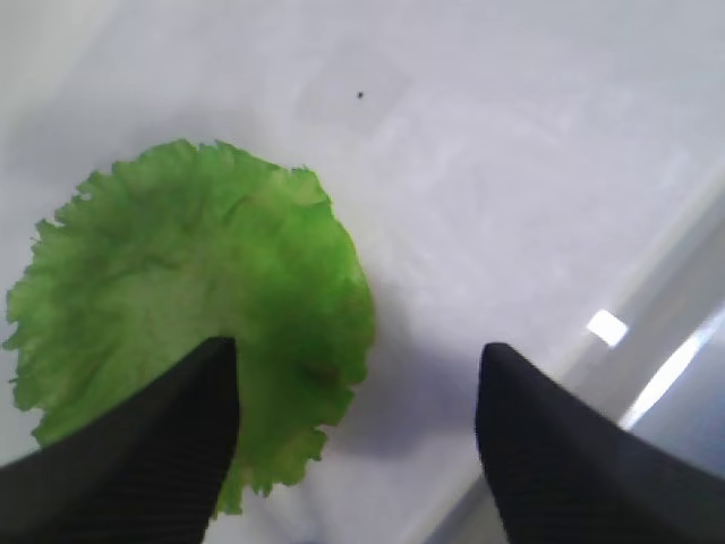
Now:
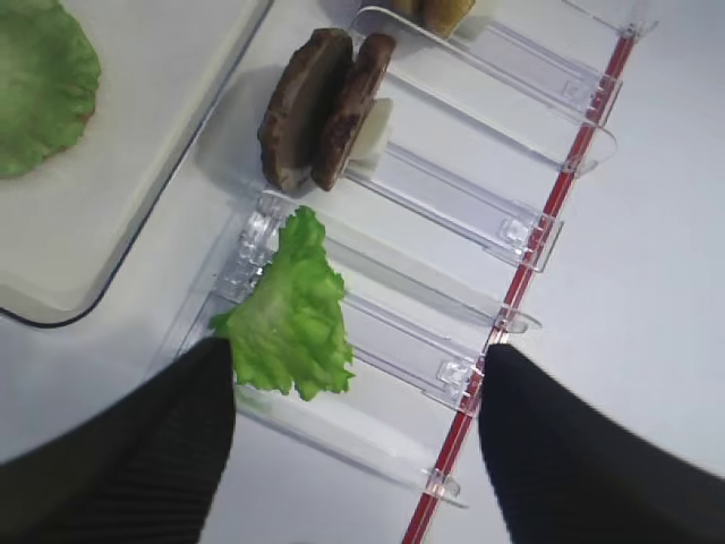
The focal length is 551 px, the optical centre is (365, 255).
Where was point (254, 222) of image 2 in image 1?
out of view
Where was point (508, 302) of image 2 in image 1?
out of view
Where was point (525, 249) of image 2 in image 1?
out of view
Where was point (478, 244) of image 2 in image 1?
out of view
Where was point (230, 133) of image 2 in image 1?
hidden
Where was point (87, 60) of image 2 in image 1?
[353, 313]
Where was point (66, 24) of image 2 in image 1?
[327, 239]
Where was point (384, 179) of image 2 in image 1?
out of view
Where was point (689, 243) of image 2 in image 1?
out of view
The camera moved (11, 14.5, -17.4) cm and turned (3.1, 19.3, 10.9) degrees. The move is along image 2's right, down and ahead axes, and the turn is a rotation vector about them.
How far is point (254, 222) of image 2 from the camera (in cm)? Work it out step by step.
In image 1: out of view, so can't triangulate
Depth ≈ 34.9 cm
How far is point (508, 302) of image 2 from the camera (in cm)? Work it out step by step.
In image 1: out of view, so can't triangulate
Depth ≈ 36.4 cm
